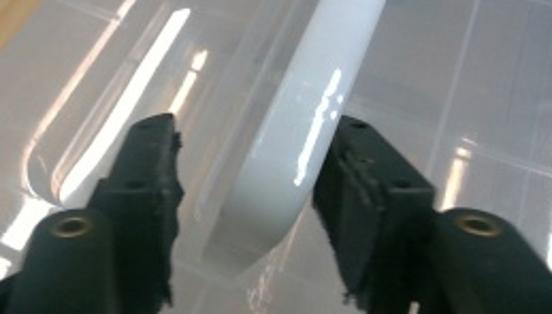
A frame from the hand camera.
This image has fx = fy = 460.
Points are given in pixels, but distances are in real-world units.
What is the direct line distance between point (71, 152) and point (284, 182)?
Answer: 265 mm.
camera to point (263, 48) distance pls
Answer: 366 mm.
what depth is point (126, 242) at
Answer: 78 mm.
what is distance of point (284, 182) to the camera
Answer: 92 mm.
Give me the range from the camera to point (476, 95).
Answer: 358 mm.
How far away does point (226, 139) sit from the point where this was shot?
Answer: 327 mm.
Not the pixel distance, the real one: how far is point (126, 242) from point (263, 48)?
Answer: 305 mm.
